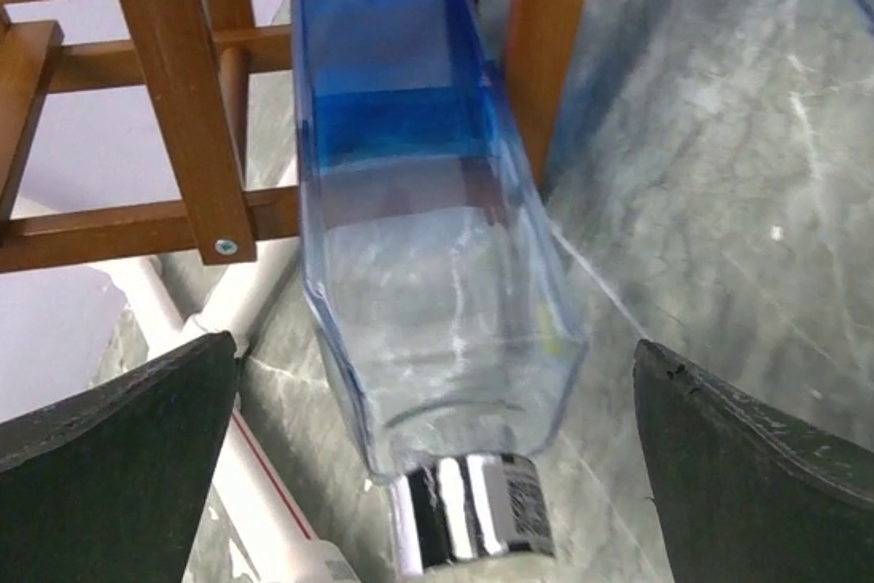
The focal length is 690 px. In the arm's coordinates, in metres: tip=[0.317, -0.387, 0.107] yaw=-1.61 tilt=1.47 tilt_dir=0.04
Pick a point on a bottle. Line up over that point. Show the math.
Bottle: pixel (451, 336)
Where the gripper would land: (433, 354)
Gap right in the picture ≈ 0.003 m
Gap up in the picture ≈ 0.004 m
Picture right, in the arm's axes = (cos(yaw), sin(yaw)) = (cos(-1.61), sin(-1.61)) = (-0.039, -0.999)
Picture up, in the arm's axes = (-sin(yaw), cos(yaw)) = (0.999, -0.039)
Move = gap right · picture right + gap up · picture up = 0.003 · (-0.039, -0.999) + 0.004 · (0.999, -0.039) = (0.004, -0.003) m
New position = tip + move = (0.317, -0.387) + (0.004, -0.003) = (0.321, -0.390) m
Length of the move = √(0.004² + (-0.003)²) = 0.005 m
Lined up before the move (within 0.02 m)? 0.005 < 0.02, so yes
